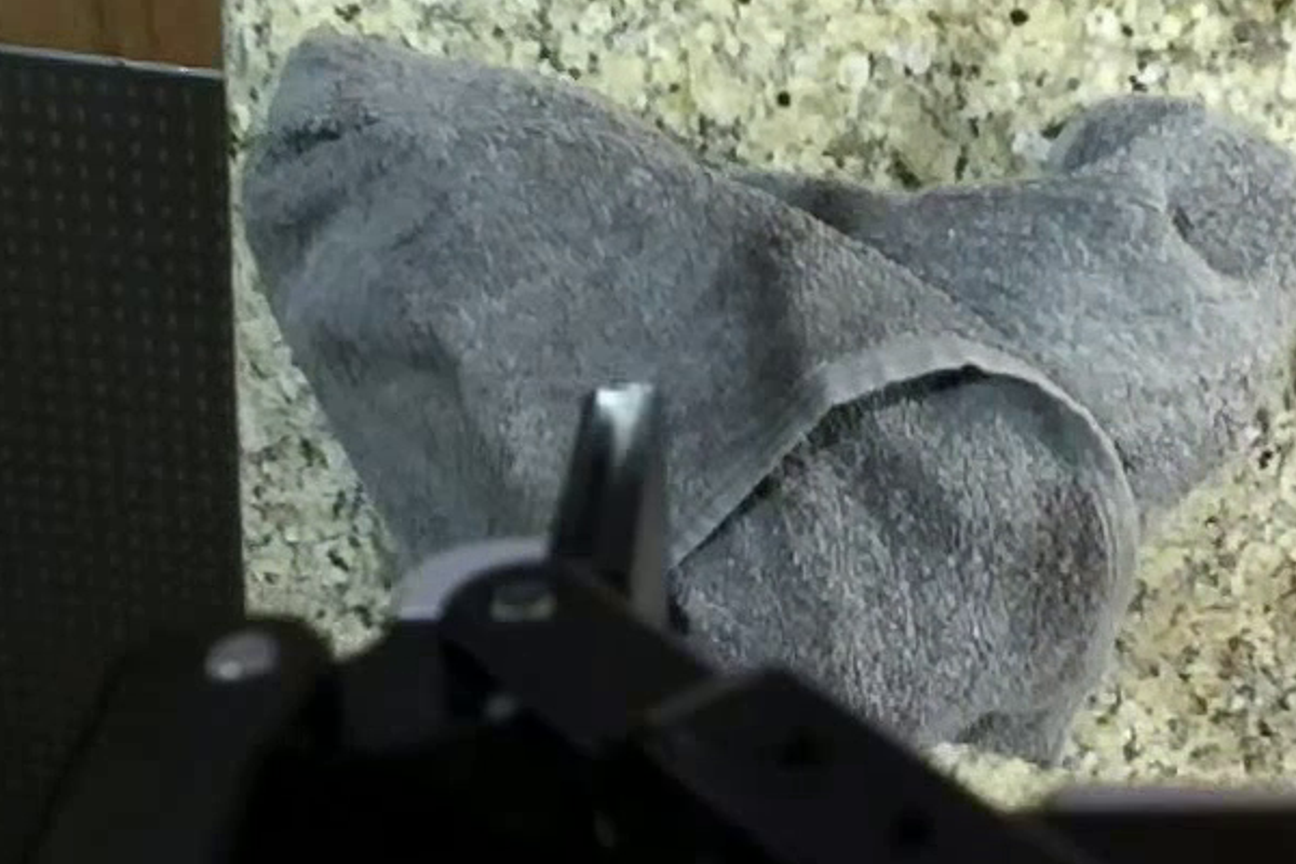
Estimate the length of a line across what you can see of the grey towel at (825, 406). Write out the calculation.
Real size ≈ 26.9 cm
Edges: (302, 368), (1244, 437)
Apparent size = √((1244 − 302)² + (437 − 368)²) = 945 px
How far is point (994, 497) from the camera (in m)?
0.354
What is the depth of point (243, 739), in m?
0.099
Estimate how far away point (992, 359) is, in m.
0.340
